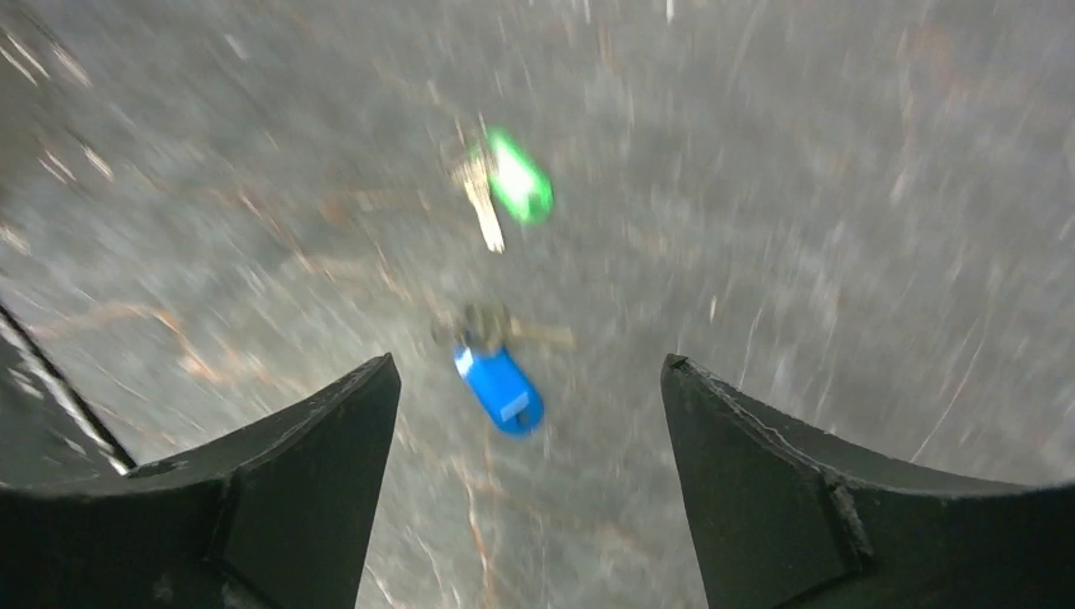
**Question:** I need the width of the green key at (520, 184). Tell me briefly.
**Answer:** Maybe 0.024 m.

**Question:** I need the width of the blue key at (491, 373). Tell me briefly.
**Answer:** Maybe 0.022 m.

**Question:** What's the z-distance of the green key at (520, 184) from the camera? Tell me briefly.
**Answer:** Estimated at 0.255 m.

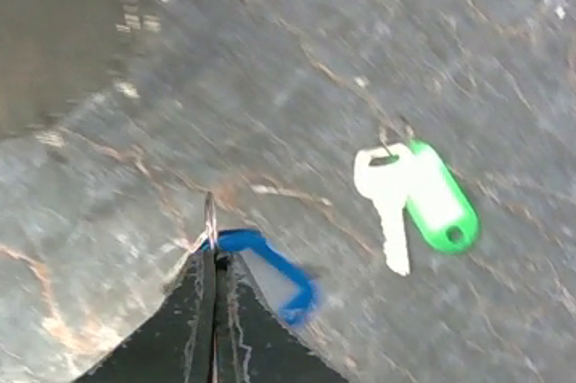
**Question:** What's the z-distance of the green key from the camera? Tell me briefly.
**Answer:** Estimated at 0.278 m.

